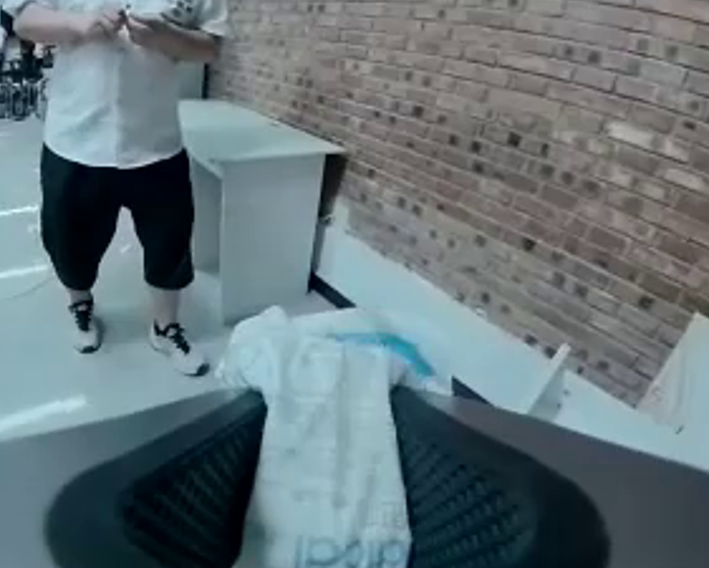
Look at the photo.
Of pixel (558, 11) and the brick wall seen at (642, 3), which one is farther from the camera?
A. the brick wall seen at (642, 3)
B. pixel (558, 11)
B. pixel (558, 11)
Depth of pixel (304, 190) from the viewer?
A. 1.58 metres
B. 2.77 metres
C. 4.84 metres
A. 1.58 metres
pixel (64, 225) further from lens than pixel (283, 46)
A. Yes
B. No
B. No
Which is at less depth: pixel (268, 26) or pixel (208, 79)?
A. pixel (208, 79)
B. pixel (268, 26)
B. pixel (268, 26)
Find the depth of pixel (220, 326).
A. 0.86 metres
B. 0.46 metres
C. 1.62 metres
C. 1.62 metres
what's the real distance the brick wall seen at (642, 3) to pixel (220, 326)
A. 1.88 metres
B. 2.80 metres
C. 1.26 metres
D. 4.19 metres
A. 1.88 metres
what's the real distance pixel (558, 11) to pixel (64, 225)
A. 1.63 metres
B. 2.98 metres
A. 1.63 metres
